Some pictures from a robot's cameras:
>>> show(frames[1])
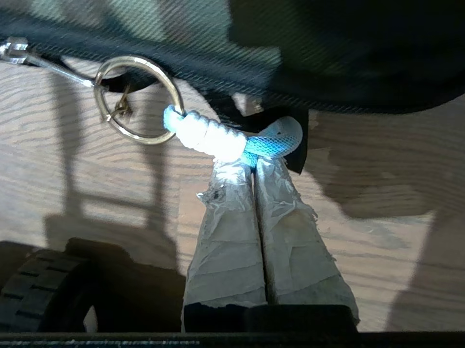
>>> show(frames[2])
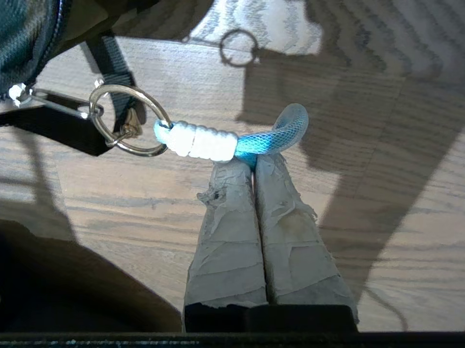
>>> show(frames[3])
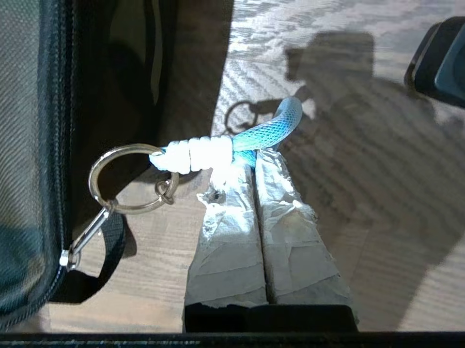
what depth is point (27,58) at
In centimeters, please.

Roughly 9.6 cm.

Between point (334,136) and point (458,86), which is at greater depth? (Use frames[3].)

Point (334,136) lies farther out.

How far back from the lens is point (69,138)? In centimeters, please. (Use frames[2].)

The camera is 21.4 cm from point (69,138).

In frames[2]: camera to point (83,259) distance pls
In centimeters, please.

It's 42.6 cm away.

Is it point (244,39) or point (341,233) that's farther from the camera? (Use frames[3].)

Point (341,233) lies farther out.

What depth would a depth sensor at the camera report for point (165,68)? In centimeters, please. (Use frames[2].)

27.0 cm from the camera.

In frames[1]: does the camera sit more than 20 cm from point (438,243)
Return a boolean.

True

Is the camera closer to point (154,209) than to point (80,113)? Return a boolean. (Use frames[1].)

False

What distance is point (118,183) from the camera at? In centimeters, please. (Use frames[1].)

The camera is 32.9 cm from point (118,183).

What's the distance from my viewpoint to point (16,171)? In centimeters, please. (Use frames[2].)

It's about 34.5 cm away.

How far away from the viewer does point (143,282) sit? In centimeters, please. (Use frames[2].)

Around 44.4 cm.

